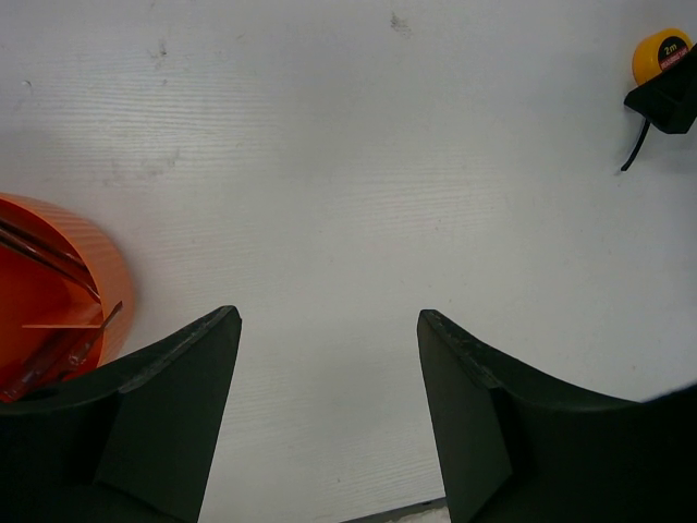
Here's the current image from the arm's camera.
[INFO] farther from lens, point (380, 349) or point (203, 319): point (380, 349)
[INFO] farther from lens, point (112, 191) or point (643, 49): point (643, 49)
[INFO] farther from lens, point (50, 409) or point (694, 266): point (694, 266)
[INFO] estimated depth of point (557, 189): 409mm
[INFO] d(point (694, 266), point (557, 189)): 197mm
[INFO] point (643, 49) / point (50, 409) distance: 531mm
